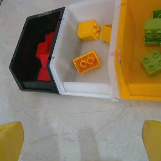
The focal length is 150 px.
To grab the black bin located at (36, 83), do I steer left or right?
From what I can see, left.

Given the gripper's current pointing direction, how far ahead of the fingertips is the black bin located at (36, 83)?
Something like 21.6 centimetres.

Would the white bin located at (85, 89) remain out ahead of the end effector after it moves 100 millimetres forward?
yes

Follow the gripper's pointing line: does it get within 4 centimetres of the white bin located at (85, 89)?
no

